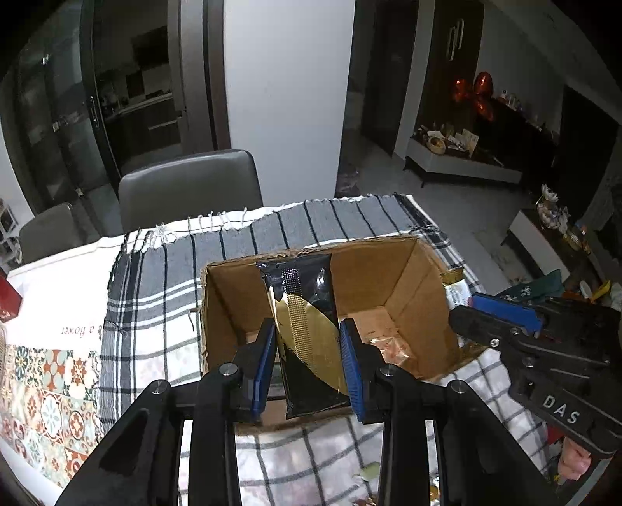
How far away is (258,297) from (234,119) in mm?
1072

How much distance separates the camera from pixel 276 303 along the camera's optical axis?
0.383 feet

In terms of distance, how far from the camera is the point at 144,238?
0.440 metres

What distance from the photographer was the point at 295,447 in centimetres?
22.5

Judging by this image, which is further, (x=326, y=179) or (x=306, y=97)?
(x=326, y=179)

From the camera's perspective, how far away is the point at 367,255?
24.8 centimetres

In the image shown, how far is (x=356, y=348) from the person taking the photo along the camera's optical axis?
0.314 feet

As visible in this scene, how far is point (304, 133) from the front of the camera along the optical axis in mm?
1120

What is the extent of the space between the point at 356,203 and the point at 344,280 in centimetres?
32.1

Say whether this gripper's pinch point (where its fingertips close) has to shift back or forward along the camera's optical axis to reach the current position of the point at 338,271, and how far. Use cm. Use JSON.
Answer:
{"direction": "forward", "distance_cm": 12.6}

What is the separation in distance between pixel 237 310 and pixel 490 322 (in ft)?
0.821

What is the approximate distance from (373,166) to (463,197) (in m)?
1.028

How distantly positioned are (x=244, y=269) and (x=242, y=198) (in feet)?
1.171

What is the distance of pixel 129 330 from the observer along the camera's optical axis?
304mm

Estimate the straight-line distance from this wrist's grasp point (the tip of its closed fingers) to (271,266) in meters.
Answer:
0.040

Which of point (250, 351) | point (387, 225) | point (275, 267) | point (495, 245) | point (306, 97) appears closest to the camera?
point (250, 351)

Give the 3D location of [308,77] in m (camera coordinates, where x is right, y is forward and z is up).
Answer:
(-0.001, 0.882, 0.888)

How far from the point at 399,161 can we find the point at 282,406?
271.3 cm

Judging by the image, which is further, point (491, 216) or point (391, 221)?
point (491, 216)

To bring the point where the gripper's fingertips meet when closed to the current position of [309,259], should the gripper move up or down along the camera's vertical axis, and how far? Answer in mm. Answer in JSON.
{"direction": "up", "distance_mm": 38}

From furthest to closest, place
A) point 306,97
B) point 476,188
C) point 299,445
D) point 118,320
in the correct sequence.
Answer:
1. point 476,188
2. point 306,97
3. point 118,320
4. point 299,445

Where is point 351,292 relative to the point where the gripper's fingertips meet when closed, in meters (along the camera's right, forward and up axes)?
(0.055, 0.168, -0.001)

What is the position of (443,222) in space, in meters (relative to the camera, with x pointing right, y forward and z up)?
(1.108, 1.717, 0.346)

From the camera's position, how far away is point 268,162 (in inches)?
47.58

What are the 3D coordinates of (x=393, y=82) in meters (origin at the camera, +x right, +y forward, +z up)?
(0.971, 1.997, 2.057)

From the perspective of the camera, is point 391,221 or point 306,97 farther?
point 306,97

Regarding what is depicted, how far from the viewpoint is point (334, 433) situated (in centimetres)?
24.0
